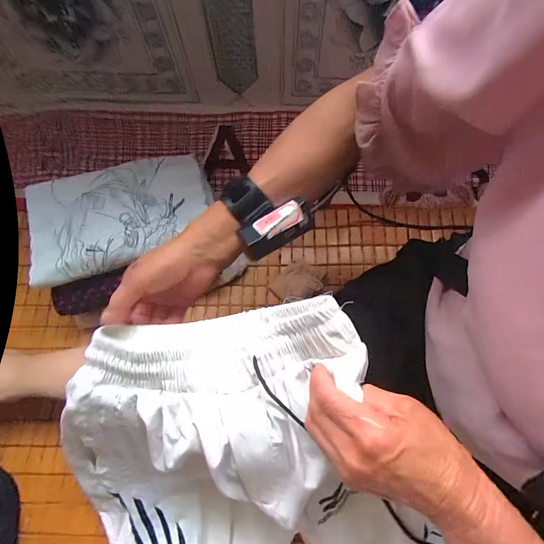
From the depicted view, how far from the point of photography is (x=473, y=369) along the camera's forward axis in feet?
0.858

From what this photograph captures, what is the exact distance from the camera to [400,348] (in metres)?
0.380

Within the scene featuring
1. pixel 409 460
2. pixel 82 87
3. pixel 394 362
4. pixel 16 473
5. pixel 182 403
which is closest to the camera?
pixel 409 460

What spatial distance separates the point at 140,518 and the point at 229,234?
0.397 metres

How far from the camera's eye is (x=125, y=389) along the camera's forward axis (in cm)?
29.2

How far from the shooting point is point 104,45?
0.488m

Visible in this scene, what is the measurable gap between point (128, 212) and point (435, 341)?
0.425 meters

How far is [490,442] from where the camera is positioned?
10.41 inches

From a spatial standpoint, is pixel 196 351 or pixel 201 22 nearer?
pixel 196 351

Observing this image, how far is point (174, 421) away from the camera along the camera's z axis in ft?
0.933

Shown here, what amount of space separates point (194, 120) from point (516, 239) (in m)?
0.562

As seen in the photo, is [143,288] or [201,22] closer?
[143,288]

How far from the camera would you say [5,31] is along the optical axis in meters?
0.479

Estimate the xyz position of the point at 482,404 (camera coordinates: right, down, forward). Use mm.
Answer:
(177, 112, 260)

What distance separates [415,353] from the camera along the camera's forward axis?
372mm

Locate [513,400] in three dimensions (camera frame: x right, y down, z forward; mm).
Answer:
(178, 94, 227)

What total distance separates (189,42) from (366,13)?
0.860 feet

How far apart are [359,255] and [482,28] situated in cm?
38.4

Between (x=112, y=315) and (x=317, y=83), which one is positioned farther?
(x=317, y=83)

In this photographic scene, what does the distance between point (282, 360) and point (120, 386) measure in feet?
0.514

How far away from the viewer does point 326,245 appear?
0.536 m

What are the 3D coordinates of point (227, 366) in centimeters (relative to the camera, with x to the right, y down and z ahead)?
(-4.2, 8.8, 28.6)

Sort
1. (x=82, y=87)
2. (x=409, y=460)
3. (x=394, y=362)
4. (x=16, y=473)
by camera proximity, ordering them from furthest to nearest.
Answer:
(x=82, y=87) → (x=16, y=473) → (x=394, y=362) → (x=409, y=460)
